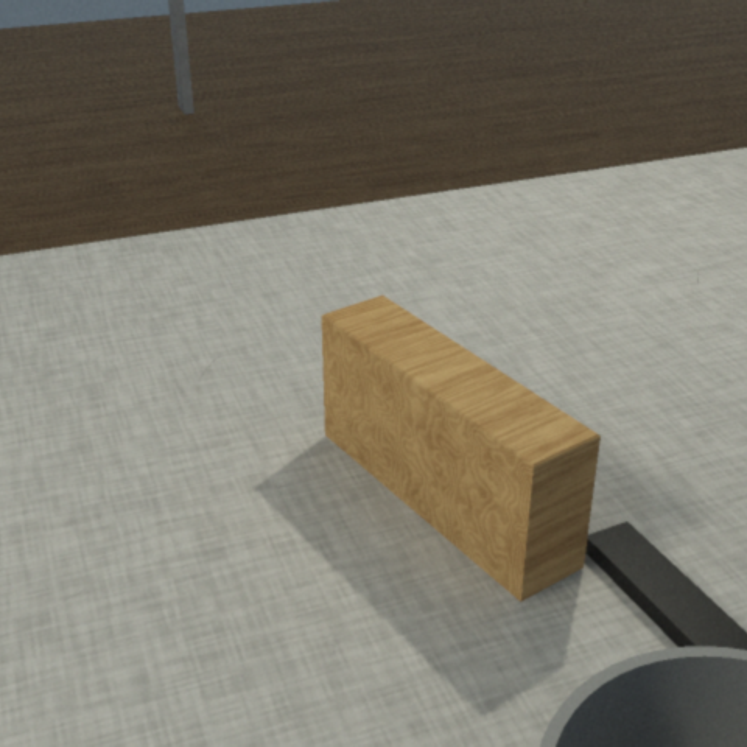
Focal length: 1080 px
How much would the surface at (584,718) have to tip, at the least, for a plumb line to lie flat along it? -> 1°.
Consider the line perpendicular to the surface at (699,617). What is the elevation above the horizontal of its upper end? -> 90°.
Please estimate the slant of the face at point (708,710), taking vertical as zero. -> 2°.
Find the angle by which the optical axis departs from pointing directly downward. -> 58°.
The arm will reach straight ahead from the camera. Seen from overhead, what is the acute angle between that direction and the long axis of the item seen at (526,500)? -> 35°.
